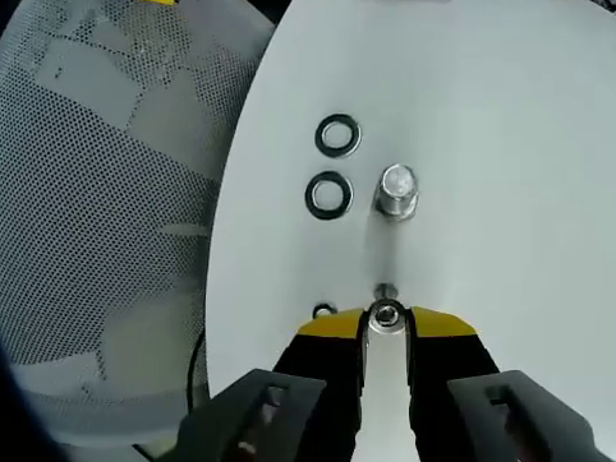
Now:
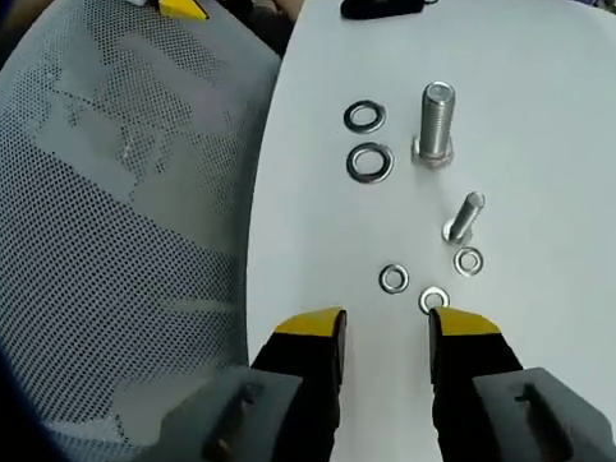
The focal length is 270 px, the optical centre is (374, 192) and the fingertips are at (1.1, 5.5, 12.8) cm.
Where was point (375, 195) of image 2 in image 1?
[326, 236]
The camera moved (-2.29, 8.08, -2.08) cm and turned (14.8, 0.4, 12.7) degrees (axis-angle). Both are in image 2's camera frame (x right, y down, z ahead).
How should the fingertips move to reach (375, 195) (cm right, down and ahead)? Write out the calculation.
Same point in image 1: (326, 236)
Lens distortion: small
Without the rotation = (326, 236) rotated by (-14.8, -0.4, -12.7) degrees = (340, 323)
Shift in y = 323 - 195 = 128 px
Pixels from centre = 323 - 192 = 131 px
Depth = (focal length × move down - pixels from centre × move ahead) / shift = (270 × 8.08 - 131 × (-2.08)) / 128 = (2181.6 - (-272.48)) / 128 = 2454.08 / 128 = 19.2 cm
Right of the camera = (x - centre x) × depth / focal length = (375 - 374) × 19.2 / 270 = 0.1 cm
Down from the camera = (y - centre y) × depth / focal length = (195 - 192) × 19.2 / 270 = 0.2 cm
Offset = (right, down, depth) - fingertips = (0.1, 0.2, 19.2) - (1.1, 5.5, 12.8) = (-1.0, -5.3, 6.4) cm
Between the fingers? no
